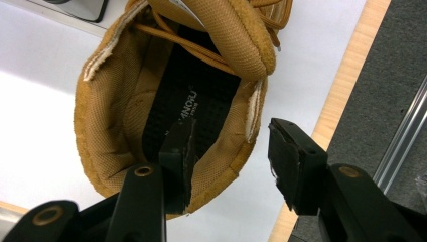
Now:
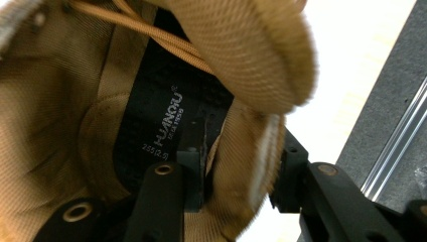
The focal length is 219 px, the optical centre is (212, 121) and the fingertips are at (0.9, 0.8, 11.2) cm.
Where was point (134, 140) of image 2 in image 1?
[158, 128]
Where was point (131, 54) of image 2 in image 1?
[159, 61]
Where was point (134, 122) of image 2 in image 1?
[159, 114]
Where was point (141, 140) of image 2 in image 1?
[164, 128]
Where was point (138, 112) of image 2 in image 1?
[162, 106]
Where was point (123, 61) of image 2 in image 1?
[153, 66]
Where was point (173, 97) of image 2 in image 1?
[190, 94]
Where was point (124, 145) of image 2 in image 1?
[150, 132]
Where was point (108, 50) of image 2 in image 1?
[145, 58]
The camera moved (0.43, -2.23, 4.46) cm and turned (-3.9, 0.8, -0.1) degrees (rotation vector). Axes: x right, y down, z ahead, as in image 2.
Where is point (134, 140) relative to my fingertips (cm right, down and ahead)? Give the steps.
In image 1: (158, 128)
Lens distortion: small
Corrected for the turn = (158, 128) rotated by (3.9, -0.8, 0.1) degrees = (155, 113)
Parallax in y = 113 − 140 = -27 px
Pixels from centre = 113 − 121 = -8 px
Depth = (focal length × move down − pixels from centre × move ahead) / parallax = (219 × (-2.23) − (-8) × 4.46) / (-27) = (-488.37 − (-35.68)) / (-27) = -452.69 / (-27) = 16.8 cm
Right of the camera = (x − centre x) × depth / focal length = (134 − 212) × 16.8 / 219 = -6.0 cm
Down from the camera = (y − centre y) × depth / focal length = (140 − 121) × 16.8 / 219 = 1.5 cm
From the fingertips = (right, down, depth) − fingertips = (-6.0, 1.5, 16.8) − (0.9, 0.8, 11.2) = (-6.9, 0.7, 5.6) cm
If I closed now, would that point be between the fingertips? no
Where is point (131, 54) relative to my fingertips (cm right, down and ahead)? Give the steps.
In image 1: (159, 61)
Lens distortion: small
Corrected for the turn = (159, 61) rotated by (3.9, -0.8, 0.1) degrees = (155, 44)
Parallax in x = 155 − 131 = 24 px
Pixels from centre = 155 − 212 = -57 px
Depth = (focal length × move right − pixels from centre × move ahead) / parallax = (219 × 0.43 − (-57) × 4.46) / 24 = (94.17 − (-254.22)) / 24 = 348.39 / 24 = 14.5 cm
Right of the camera = (x − centre x) × depth / focal length = (131 − 212) × 14.5 / 219 = -5.4 cm
Down from the camera = (y − centre y) × depth / focal length = (54 − 121) × 14.5 / 219 = -4.4 cm
From the fingertips = (right, down, depth) − fingertips = (-5.4, -4.4, 14.5) − (0.9, 0.8, 11.2) = (-6.3, -5.2, 3.3) cm
If I closed now, would that point be between the fingertips? no
